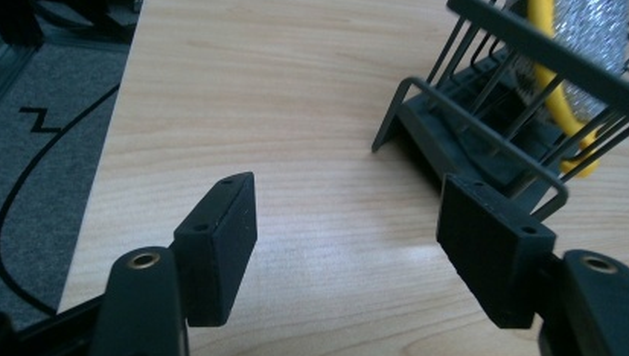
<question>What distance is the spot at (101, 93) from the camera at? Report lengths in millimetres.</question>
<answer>about 1029 mm</answer>
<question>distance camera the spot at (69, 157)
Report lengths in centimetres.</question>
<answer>about 87.5 cm</answer>
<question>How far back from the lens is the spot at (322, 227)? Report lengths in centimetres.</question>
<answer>about 17.4 cm</answer>
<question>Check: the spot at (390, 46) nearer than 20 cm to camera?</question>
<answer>no</answer>
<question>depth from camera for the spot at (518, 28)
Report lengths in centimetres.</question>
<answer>about 12.2 cm</answer>
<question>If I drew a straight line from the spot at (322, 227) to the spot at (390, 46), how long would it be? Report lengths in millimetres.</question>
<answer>about 205 mm</answer>
